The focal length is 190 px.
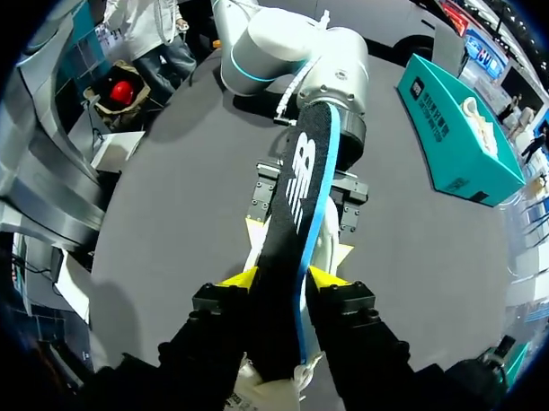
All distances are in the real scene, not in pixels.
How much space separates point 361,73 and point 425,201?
244mm

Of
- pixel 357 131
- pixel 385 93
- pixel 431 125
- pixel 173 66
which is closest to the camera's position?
pixel 357 131

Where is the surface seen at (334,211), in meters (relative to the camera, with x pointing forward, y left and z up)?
(0.144, -0.047, -0.005)

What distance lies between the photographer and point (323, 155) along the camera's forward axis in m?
0.098

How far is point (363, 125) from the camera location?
0.146 m

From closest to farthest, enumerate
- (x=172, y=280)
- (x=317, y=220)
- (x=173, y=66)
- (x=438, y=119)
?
(x=317, y=220)
(x=172, y=280)
(x=438, y=119)
(x=173, y=66)

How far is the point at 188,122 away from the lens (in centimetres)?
33.7

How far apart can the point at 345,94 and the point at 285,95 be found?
79 mm

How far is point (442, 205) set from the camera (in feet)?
0.850

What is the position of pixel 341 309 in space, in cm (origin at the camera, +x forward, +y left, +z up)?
(7.1, -2.9, -4.6)

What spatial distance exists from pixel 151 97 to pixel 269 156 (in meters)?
1.807

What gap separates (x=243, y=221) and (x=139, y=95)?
1.831 m

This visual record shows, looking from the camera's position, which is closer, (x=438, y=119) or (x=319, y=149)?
(x=319, y=149)

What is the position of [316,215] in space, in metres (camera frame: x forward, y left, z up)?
(0.095, -0.021, -0.005)

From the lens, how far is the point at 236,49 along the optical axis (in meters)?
0.212

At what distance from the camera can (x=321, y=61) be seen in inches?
7.71

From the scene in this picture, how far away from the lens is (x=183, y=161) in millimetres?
298

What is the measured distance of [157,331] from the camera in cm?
19.0

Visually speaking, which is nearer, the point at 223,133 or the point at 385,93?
the point at 223,133

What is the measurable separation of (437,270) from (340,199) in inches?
8.80

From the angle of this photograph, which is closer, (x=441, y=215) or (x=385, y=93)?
(x=441, y=215)

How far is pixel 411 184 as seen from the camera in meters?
0.278
